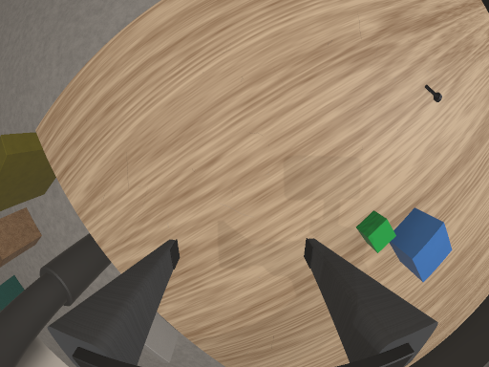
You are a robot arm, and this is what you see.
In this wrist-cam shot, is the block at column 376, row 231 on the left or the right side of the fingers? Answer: right
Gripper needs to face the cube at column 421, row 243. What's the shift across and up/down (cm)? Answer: 21.5 cm to the right, then 3.5 cm down
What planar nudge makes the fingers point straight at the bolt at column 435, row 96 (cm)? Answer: 26.7 cm to the right, then 15.0 cm up
